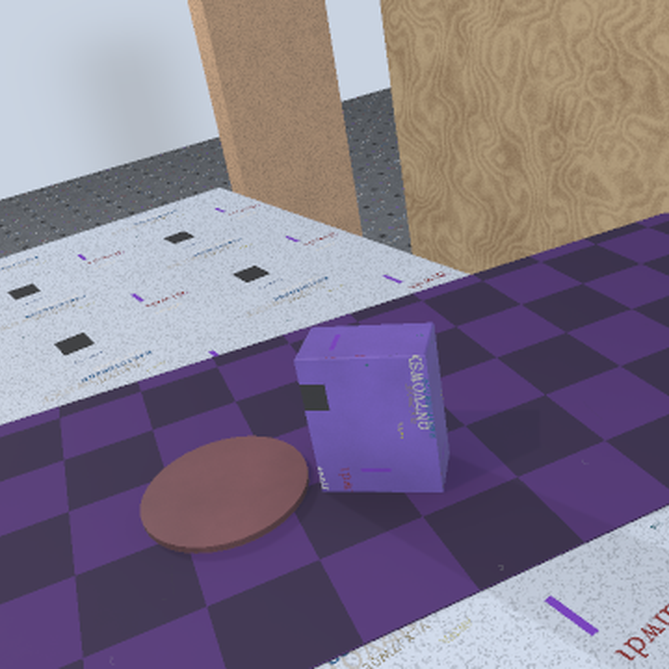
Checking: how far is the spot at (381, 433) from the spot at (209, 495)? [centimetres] 11 cm.
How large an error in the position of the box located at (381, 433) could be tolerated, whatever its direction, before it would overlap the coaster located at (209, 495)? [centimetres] 1 cm.
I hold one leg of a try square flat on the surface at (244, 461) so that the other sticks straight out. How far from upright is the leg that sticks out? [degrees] 0°.
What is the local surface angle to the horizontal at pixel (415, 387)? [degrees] 90°.
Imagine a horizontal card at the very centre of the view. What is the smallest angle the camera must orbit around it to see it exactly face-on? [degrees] 63°.
